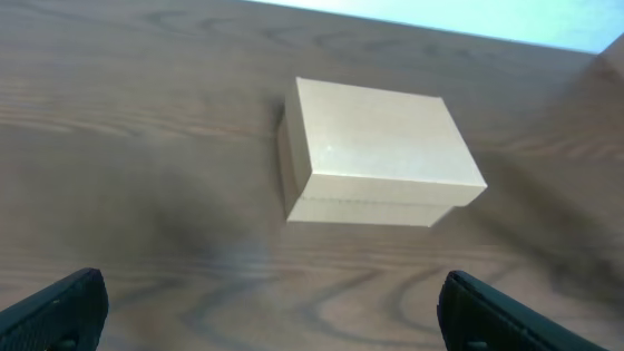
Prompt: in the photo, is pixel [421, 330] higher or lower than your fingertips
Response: lower

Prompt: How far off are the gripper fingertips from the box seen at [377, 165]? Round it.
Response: 0.28 m

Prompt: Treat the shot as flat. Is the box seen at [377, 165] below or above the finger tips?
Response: above

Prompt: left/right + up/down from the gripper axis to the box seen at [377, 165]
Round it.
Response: 0.11 m to the right / 0.09 m down

